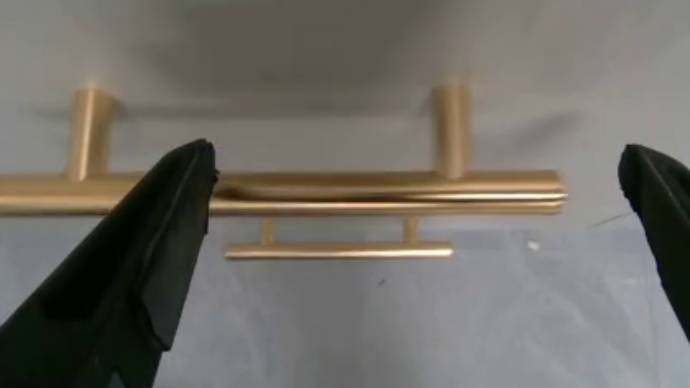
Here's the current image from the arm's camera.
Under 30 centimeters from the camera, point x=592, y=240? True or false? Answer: False.
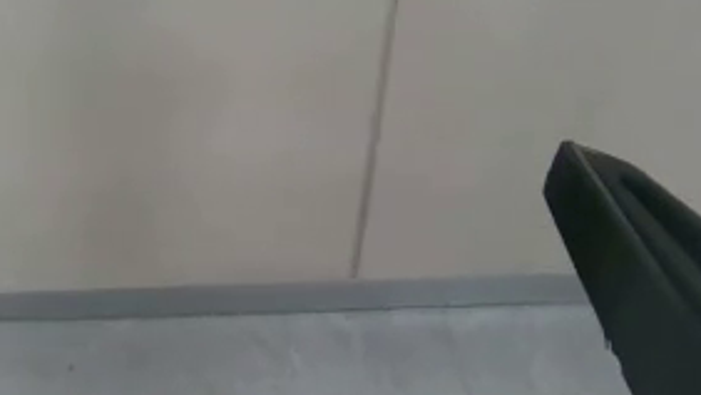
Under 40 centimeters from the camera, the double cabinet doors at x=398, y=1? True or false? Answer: False.
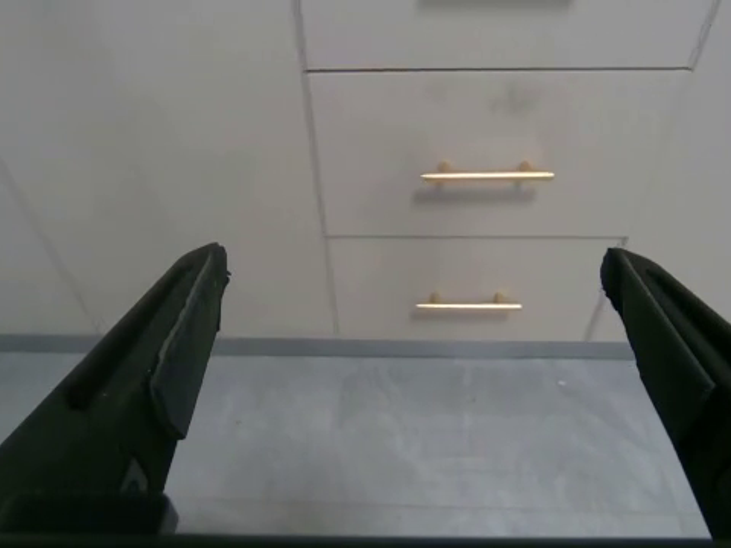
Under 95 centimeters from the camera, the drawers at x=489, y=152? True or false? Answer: True.
